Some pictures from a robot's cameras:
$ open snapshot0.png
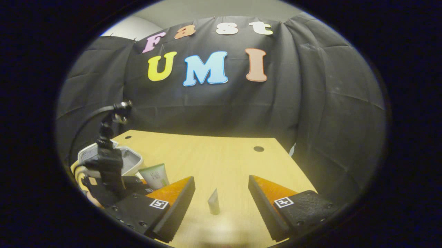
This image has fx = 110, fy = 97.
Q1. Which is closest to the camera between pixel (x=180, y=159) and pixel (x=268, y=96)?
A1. pixel (x=180, y=159)

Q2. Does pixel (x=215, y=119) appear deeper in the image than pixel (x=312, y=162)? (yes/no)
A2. yes

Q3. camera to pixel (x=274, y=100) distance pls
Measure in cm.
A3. 68.5

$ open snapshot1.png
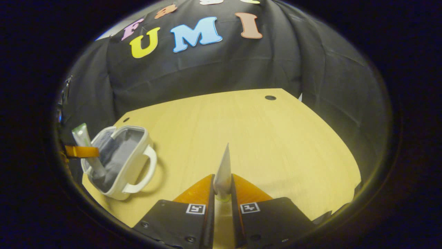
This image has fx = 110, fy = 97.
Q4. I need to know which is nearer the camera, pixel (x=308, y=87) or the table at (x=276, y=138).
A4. table at (x=276, y=138)

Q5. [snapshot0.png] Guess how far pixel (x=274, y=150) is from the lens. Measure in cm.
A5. 50.9

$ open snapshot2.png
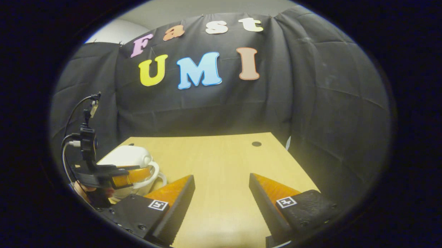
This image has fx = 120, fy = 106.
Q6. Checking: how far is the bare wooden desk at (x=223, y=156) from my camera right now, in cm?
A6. 53.0

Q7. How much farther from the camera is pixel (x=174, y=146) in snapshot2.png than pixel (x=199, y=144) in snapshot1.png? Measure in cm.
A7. 31.9

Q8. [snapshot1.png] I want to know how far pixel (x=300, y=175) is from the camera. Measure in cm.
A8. 18.8

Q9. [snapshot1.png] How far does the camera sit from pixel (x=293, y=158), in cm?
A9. 23.2

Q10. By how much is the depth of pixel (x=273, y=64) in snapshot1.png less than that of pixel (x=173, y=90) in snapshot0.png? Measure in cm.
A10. 19.1

